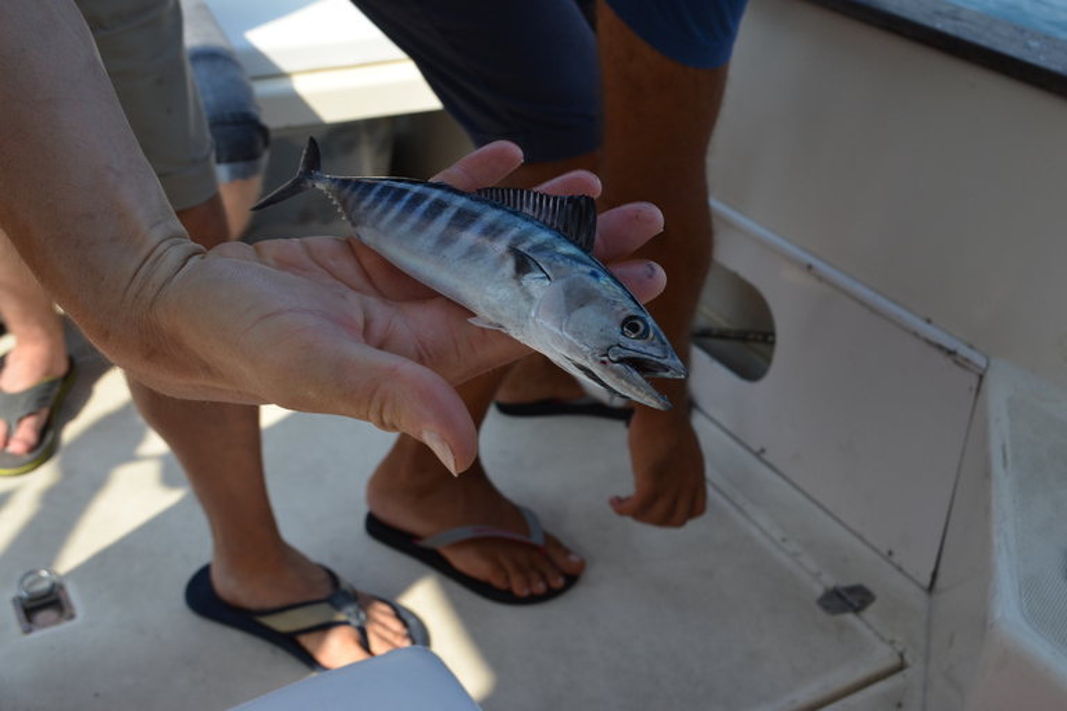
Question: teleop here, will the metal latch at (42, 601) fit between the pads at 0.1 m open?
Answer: yes

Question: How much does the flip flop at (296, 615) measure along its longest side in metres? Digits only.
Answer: 0.25

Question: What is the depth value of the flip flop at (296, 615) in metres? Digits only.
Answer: 1.42

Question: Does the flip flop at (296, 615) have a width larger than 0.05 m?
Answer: yes

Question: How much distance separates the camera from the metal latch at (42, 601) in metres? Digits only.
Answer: 1.46

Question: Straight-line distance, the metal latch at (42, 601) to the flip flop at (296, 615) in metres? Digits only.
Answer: 0.28

